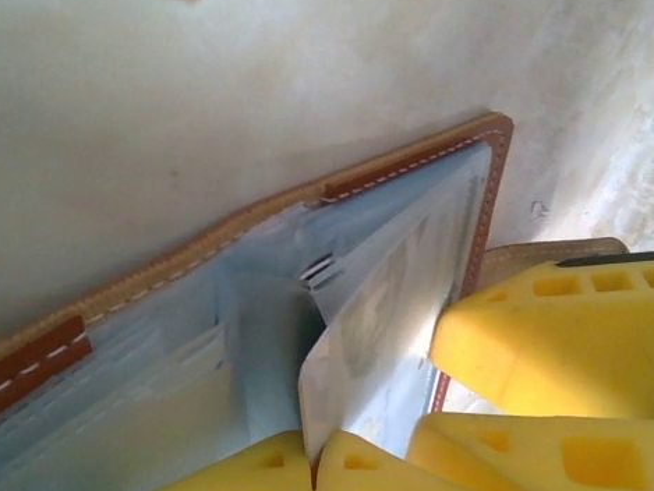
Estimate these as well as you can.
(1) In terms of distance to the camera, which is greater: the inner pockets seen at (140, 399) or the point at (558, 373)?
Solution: point at (558, 373)
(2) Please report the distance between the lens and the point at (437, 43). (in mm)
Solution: 97
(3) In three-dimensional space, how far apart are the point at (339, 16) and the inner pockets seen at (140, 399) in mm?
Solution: 61
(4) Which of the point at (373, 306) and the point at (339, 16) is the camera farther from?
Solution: point at (373, 306)
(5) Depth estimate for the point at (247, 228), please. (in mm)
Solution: 81
